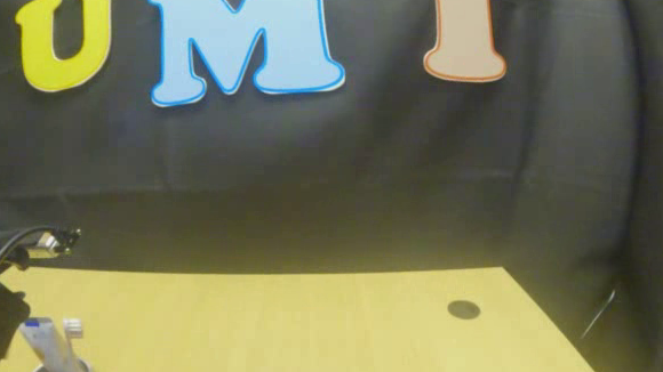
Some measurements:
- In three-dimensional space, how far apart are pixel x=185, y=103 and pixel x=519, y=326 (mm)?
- 720 mm
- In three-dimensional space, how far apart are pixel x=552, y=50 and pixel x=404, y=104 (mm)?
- 314 mm
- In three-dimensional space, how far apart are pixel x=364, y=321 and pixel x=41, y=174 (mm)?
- 790 mm
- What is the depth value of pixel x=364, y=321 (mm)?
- 505 mm
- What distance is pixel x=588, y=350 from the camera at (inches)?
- 23.6 in
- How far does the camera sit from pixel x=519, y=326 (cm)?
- 46.9 cm
